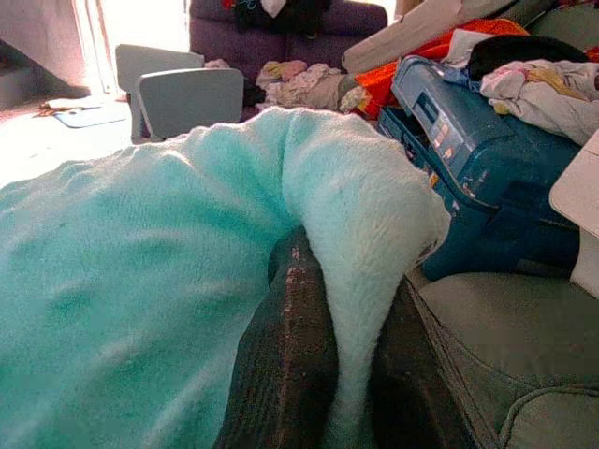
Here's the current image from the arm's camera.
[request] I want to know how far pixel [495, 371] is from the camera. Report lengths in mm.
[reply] 463 millimeters
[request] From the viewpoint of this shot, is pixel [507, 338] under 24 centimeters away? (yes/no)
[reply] no
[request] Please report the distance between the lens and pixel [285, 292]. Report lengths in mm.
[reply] 64 millimeters
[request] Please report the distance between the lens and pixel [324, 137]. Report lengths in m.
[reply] 0.10 meters
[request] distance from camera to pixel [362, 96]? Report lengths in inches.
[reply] 51 inches
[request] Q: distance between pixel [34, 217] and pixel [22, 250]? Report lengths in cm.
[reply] 2 centimeters
